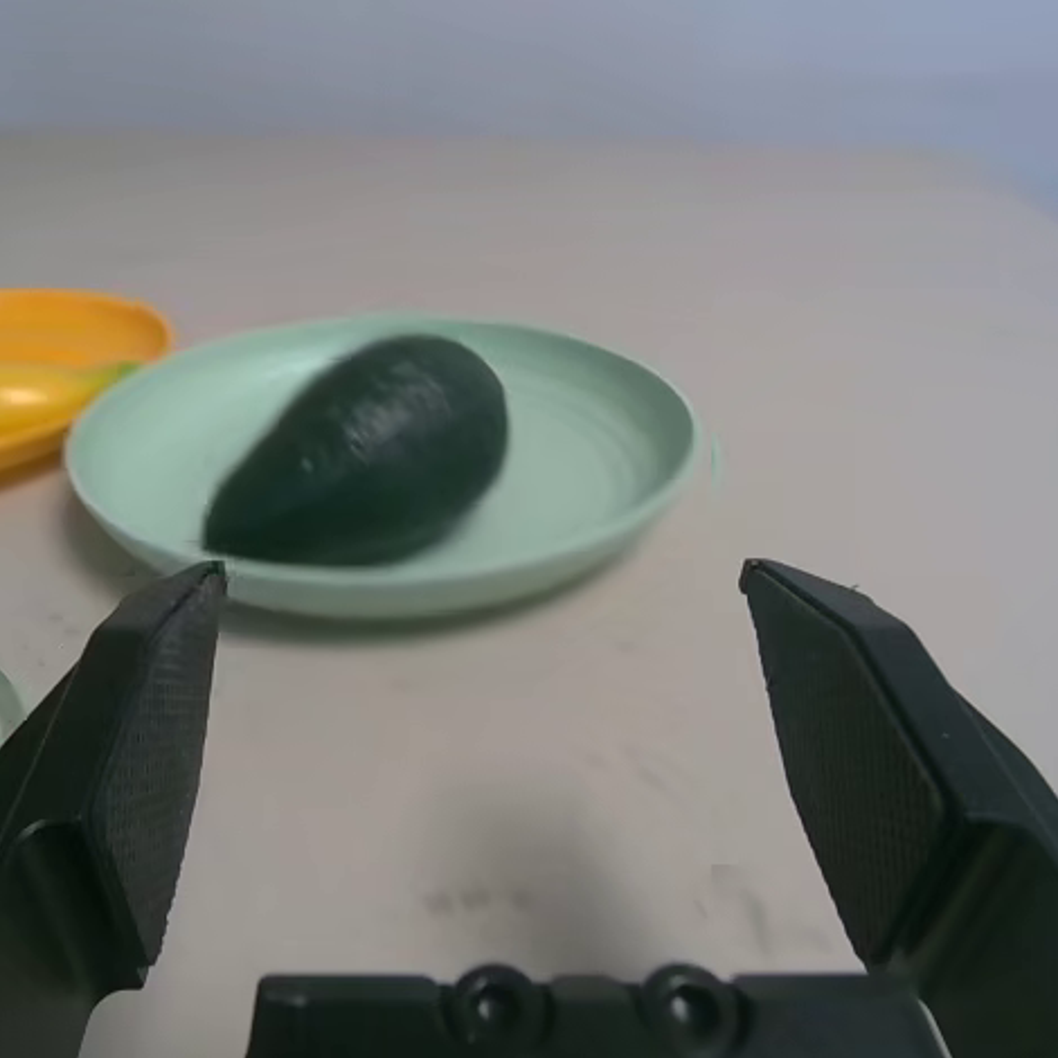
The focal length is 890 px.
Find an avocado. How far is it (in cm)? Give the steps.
Location: (386, 451)
Edge pixels: (288, 405), (442, 537)
Size in the image = √((442 - 288)² + (537 - 405)²) = 203 px
Actual size ≈ 5.3 cm
Depth = focal length × actual size / size in the image = 890 × 5.3 / 203 = 23.2 cm
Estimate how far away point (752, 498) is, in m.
0.288
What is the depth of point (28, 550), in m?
0.263
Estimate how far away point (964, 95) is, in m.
0.701
